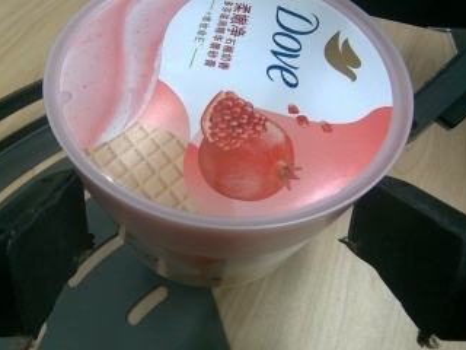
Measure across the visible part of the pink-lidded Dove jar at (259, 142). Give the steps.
Actual size ≈ 7.4 cm
Edge pixels: (60, 142), (404, 142)
Size in the image = 404 - 60 = 344 px
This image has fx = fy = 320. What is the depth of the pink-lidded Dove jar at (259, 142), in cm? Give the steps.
Depth = focal length · actual size / size in the image = 320 · 7.4 / 344 = 6.9 cm
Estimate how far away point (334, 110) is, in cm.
7.1
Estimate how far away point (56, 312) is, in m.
0.168
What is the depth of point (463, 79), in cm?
8.5
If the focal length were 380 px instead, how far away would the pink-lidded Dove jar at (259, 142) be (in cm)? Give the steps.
Depth = focal length · actual size / size in the image = 380 · 7.4 / 344 = 8.2 cm
